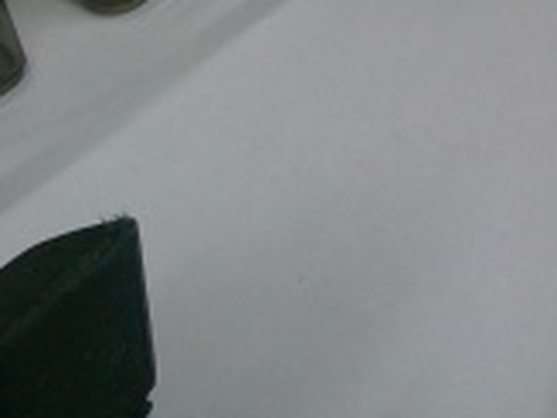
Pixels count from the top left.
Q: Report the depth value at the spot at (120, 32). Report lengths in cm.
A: Its depth is about 22.6 cm.
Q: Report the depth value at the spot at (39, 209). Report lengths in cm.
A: Its depth is about 18.6 cm.
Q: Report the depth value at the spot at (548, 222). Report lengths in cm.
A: Its depth is about 17.5 cm.
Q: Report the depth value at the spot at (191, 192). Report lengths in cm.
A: Its depth is about 18.7 cm.
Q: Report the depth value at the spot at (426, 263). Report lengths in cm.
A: Its depth is about 16.9 cm.
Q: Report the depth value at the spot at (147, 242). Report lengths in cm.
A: Its depth is about 17.7 cm.
